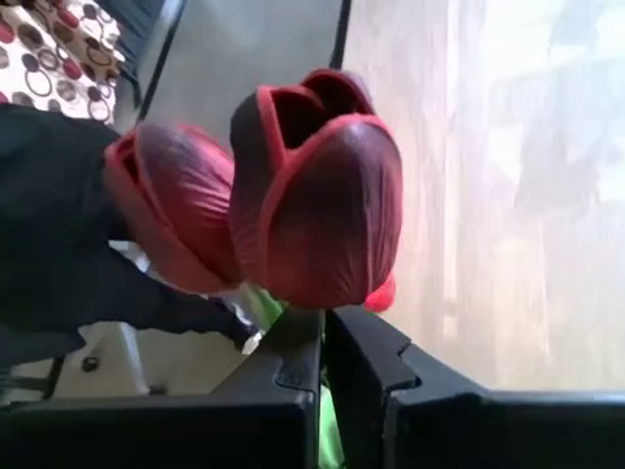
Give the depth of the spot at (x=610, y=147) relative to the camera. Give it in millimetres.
449 mm

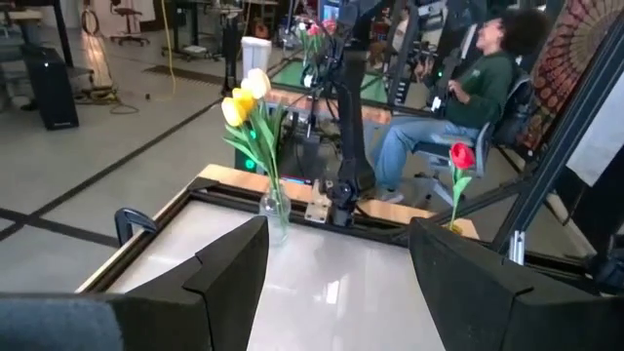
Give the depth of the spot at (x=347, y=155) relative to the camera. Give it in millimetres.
671 mm

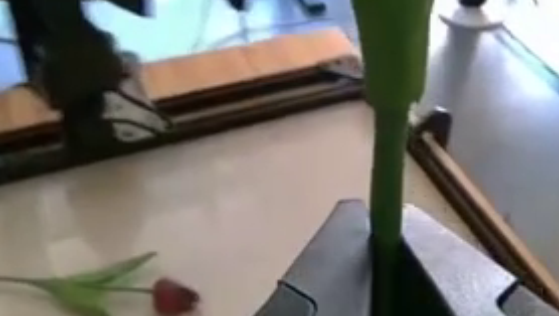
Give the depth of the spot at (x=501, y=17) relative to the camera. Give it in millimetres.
2801 mm

